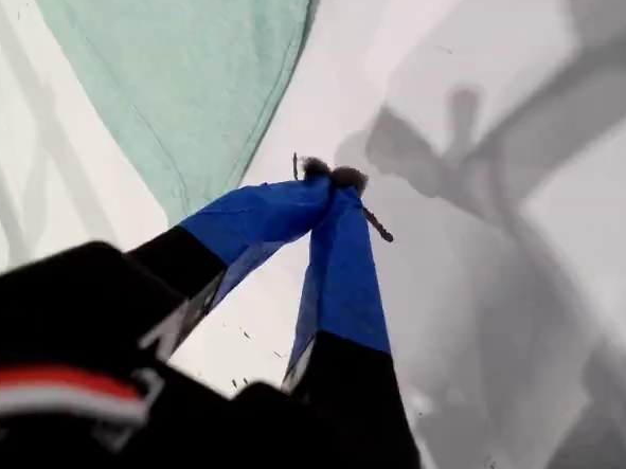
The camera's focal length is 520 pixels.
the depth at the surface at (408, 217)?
The surface at (408, 217) sits about 18.6 centimetres away.

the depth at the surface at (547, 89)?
The surface at (547, 89) sits about 14.2 centimetres away.

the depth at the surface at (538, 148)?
The surface at (538, 148) sits about 14.9 centimetres away.

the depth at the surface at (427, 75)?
The surface at (427, 75) sits about 16.4 centimetres away.

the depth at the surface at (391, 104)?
The surface at (391, 104) sits about 17.5 centimetres away.

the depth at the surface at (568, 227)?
The surface at (568, 227) sits about 15.0 centimetres away.

